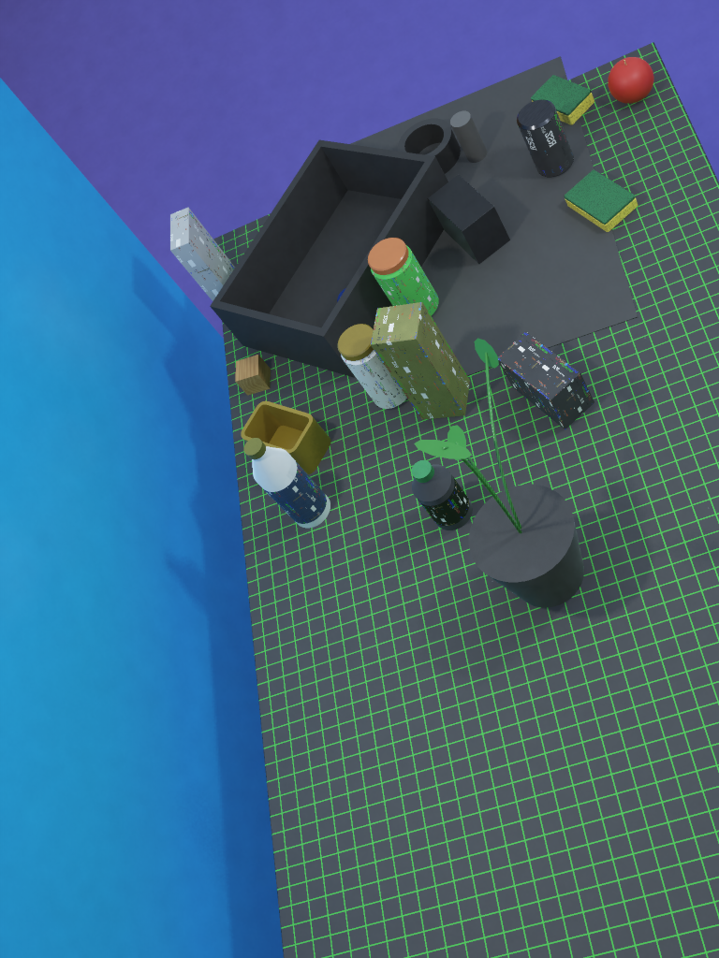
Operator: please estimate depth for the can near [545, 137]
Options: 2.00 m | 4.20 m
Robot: 2.00 m
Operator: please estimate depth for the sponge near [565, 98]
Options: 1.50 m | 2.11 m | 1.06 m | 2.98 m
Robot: 2.11 m
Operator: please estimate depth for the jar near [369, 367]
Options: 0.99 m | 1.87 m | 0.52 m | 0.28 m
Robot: 1.87 m
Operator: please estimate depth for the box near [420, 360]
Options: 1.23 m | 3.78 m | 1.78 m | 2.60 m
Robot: 1.78 m
